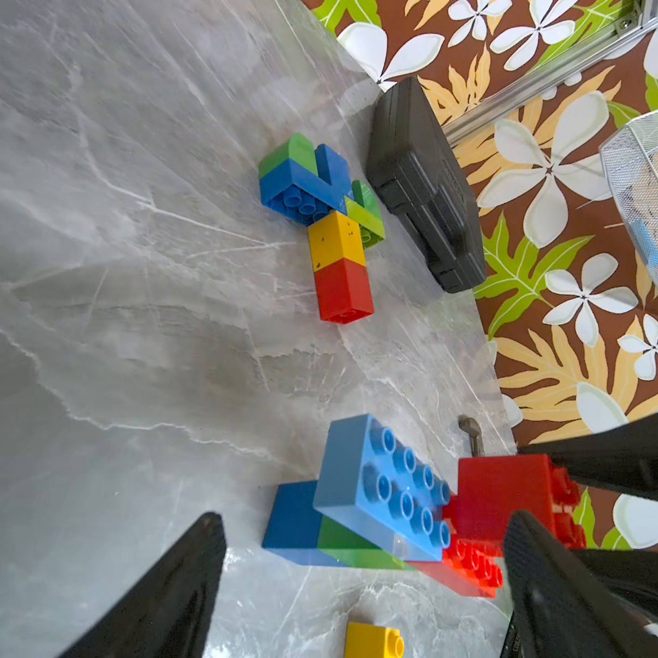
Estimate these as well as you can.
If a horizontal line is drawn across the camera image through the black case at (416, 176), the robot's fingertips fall below it.
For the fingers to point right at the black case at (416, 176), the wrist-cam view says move up.
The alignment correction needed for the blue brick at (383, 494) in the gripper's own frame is 0.007 metres right and 0.022 metres down.
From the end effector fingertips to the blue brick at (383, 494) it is 0.038 metres.
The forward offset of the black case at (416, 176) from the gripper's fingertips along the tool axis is 0.382 metres.
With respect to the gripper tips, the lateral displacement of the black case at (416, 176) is 0.060 metres right.
